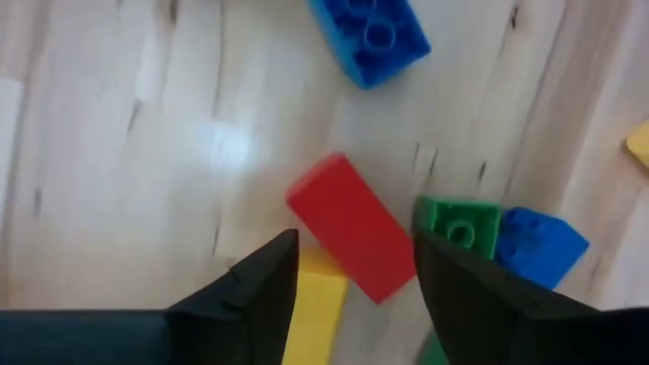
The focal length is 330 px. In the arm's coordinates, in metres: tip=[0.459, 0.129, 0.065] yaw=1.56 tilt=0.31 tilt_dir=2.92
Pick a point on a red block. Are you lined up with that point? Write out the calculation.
Red block: at (351, 227)
Spot straight below the gripper: (348, 229)
Offset right in the image ≈ 0.001 m
Offset up in the image ≈ 0.001 m
Image right, in the arm's axes = (cos(yaw), sin(yaw)) = (cos(1.56), sin(1.56)) = (0.011, 1.000)
Image up, in the arm's axes = (-sin(yaw), cos(yaw)) = (-1.000, 0.011)
Move = offset right * image right + offset up * image up = 0.001 * (0.011, 1.000) + 0.001 * (-1.000, 0.011) = (-0.001, 0.001) m
New position = tip + move = (0.459, 0.129) + (-0.001, 0.001) = (0.458, 0.130) m
Distance to move = sqrt((-0.001)^2 + 0.001^2) = 0.001 m
Lined up (within 0.02 m)? 0.001 < 0.02, so yes
